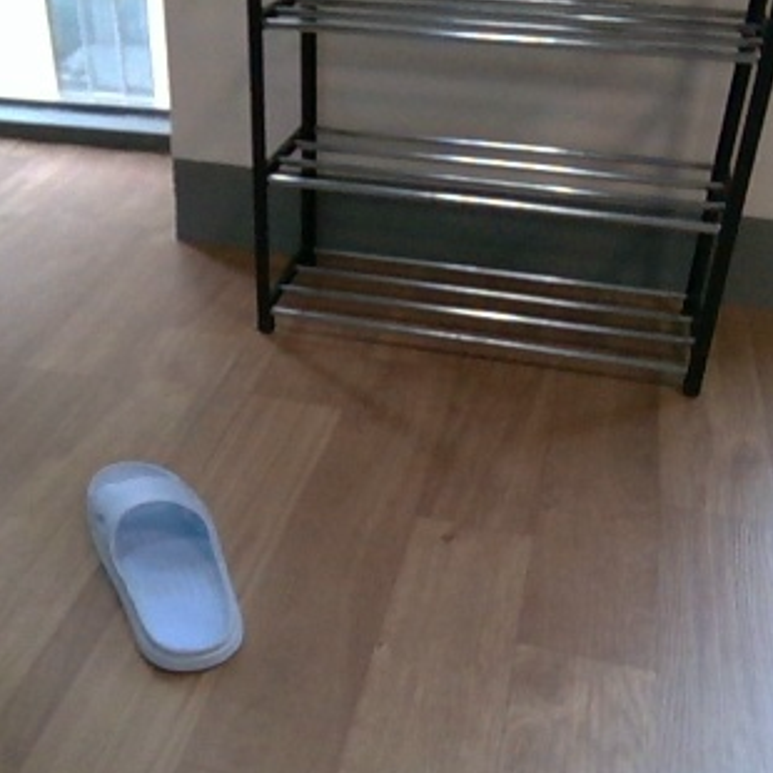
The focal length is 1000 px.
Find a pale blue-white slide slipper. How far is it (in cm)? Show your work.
Position in the image: (153, 529)
Edges: (112, 582), (219, 546)
Size in the image = sqrt((219 - 112)^2 + (582 - 546)^2) = 113 px
Physical size: about 9.5 cm
Depth = focal length * physical size / size in the image = 1000 * 9.5 / 113 = 84.1 cm
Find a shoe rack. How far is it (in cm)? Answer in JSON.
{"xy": [524, 312], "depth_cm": 127.3}
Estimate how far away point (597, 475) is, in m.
0.970
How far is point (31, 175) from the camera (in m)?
1.661
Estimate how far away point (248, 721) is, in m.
0.719
